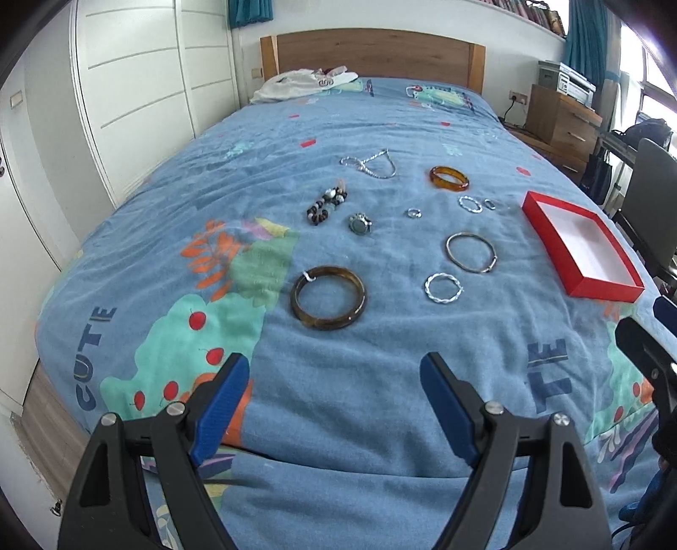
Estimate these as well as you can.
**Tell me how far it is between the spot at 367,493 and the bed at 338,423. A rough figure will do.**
0.06 m

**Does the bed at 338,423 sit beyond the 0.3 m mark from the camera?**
No

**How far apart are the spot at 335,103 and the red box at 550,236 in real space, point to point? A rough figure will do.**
1.04 m

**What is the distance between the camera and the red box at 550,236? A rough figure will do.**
0.28 m

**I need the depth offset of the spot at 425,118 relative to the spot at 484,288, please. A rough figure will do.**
0.51 m

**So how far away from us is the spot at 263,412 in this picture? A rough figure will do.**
0.19 m

